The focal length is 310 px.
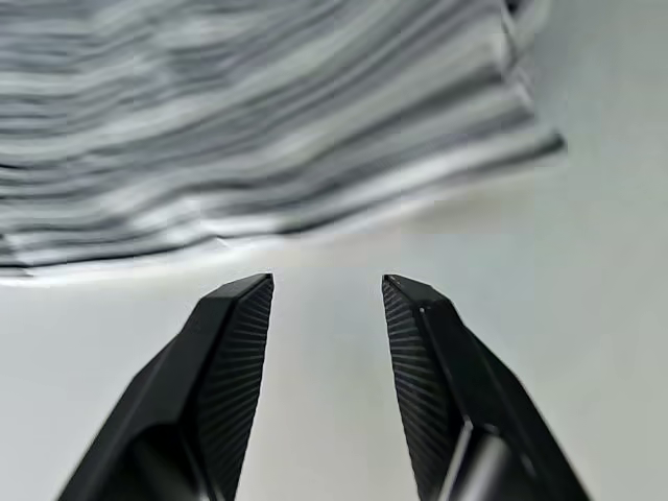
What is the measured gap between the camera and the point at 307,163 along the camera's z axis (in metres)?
0.134

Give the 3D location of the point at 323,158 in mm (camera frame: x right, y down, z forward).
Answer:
(-6, -46, 132)

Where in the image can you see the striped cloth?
(261,114)

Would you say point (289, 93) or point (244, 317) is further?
point (289, 93)

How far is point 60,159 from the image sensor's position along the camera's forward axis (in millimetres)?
167

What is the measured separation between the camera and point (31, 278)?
169 mm

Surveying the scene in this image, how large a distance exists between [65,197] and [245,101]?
11.0 centimetres

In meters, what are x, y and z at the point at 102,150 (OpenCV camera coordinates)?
(-0.118, -0.059, 0.159)

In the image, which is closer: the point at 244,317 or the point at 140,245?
the point at 244,317

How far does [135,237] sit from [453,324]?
6.08 inches

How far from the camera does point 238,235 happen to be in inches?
5.54

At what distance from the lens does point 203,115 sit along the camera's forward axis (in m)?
0.147

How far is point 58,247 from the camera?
0.546ft

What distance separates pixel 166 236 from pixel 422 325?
0.134 meters

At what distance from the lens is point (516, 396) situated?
57 millimetres

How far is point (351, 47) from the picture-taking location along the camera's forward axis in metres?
0.129

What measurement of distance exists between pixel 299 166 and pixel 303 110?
0.024 m

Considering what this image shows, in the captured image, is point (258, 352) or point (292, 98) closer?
point (258, 352)
